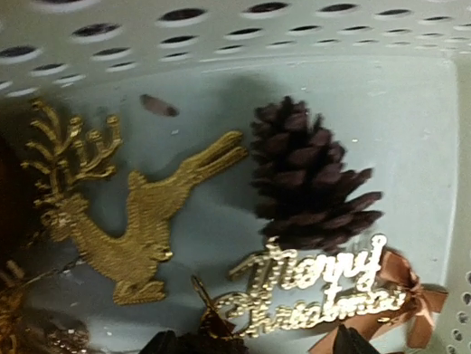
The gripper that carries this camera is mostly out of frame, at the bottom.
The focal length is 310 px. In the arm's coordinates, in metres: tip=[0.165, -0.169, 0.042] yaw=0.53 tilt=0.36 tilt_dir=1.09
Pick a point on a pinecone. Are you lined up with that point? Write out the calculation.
Pinecone: pixel (300, 179)
Where the gripper would land: (235, 299)
Offset right in the picture ~ 0.013 m
Offset up in the picture ~ 0.055 m
Picture right, in the arm's axes = (cos(yaw), sin(yaw)) = (cos(0.53), sin(0.53)) = (0.863, 0.506)
Picture up, in the arm's axes = (-sin(yaw), cos(yaw)) = (-0.506, 0.863)
Move = offset right * picture right + offset up * picture up = 0.013 * (0.863, 0.506) + 0.055 * (-0.506, 0.863) = (-0.017, 0.054) m
New position = tip + move = (0.165, -0.169) + (-0.017, 0.054) = (0.148, -0.115) m
Distance to move = sqrt((-0.017)**2 + 0.054**2) = 0.057 m
Lined up (within 0.02 m)? 0.057 >= 0.02, so no
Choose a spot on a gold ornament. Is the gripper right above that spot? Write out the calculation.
Gold ornament: pixel (274, 266)
Where the gripper would land: (235, 299)
Offset right in the picture ~ 0.017 m
Offset up in the picture ~ 0.013 m
Picture right, in the arm's axes = (cos(yaw), sin(yaw)) = (cos(0.53), sin(0.53)) = (0.863, 0.506)
Picture up, in the arm's axes = (-sin(yaw), cos(yaw)) = (-0.506, 0.863)
Move = offset right * picture right + offset up * picture up = 0.017 * (0.863, 0.506) + 0.013 * (-0.506, 0.863) = (0.008, 0.020) m
New position = tip + move = (0.165, -0.169) + (0.008, 0.020) = (0.173, -0.149) m
Distance to move = sqrt(0.008**2 + 0.020**2) = 0.022 m
Lined up (within 0.02 m)? 0.022 >= 0.02, so no
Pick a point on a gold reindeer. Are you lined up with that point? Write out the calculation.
Gold reindeer: pixel (127, 259)
Where the gripper would land: (235, 299)
Offset right in the picture ~ -0.039 m
Offset up in the picture ~ 0.025 m
Picture right, in the arm's axes = (cos(yaw), sin(yaw)) = (cos(0.53), sin(0.53)) = (0.863, 0.506)
Picture up, in the arm's axes = (-sin(yaw), cos(yaw)) = (-0.506, 0.863)
Move = offset right * picture right + offset up * picture up = -0.039 * (0.863, 0.506) + 0.025 * (-0.506, 0.863) = (-0.046, 0.002) m
New position = tip + move = (0.165, -0.169) + (-0.046, 0.002) = (0.119, -0.167) m
Distance to move = sqrt((-0.046)**2 + 0.002**2) = 0.046 m
Lined up (within 0.02 m)? 0.046 >= 0.02, so no
